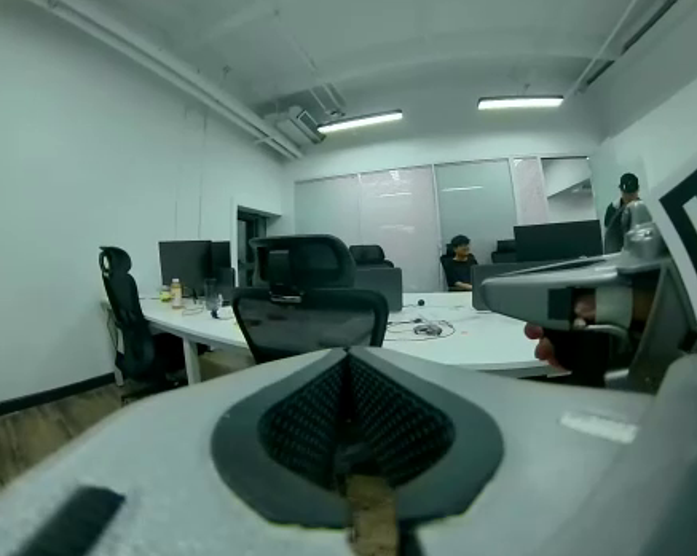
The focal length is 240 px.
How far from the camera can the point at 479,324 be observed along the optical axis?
1.02 meters

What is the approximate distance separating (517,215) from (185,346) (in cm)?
377.4

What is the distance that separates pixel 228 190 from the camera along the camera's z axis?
2.68 meters

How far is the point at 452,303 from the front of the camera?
1.41m

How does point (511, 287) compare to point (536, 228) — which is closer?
point (511, 287)

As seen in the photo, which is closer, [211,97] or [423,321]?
[423,321]

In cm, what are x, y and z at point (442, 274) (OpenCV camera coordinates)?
(130.9, -2.2, 327.0)

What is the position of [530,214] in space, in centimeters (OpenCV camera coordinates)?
(250.1, -78.1, 279.2)

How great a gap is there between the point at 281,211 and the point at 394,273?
121.46 inches

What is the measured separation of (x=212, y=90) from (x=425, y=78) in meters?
2.77

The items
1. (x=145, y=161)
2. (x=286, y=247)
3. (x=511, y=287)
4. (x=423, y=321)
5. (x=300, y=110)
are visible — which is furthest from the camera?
(x=300, y=110)

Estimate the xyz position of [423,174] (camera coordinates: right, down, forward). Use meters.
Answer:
(1.091, -1.453, 3.148)

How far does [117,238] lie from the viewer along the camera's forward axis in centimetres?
149.8

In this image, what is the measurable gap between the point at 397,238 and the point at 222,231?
2.36 metres

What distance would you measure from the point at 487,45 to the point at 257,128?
3.01m

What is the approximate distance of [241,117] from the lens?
2.26 metres

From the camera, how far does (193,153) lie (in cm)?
209.7

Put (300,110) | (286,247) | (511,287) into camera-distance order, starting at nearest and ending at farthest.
(511,287) < (286,247) < (300,110)

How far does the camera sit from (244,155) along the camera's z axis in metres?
2.86

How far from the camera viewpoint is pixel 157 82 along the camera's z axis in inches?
57.45

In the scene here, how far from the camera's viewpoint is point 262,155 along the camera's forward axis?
3.20 m

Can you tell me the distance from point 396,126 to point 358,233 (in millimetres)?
1748

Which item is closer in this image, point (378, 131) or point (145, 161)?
point (145, 161)
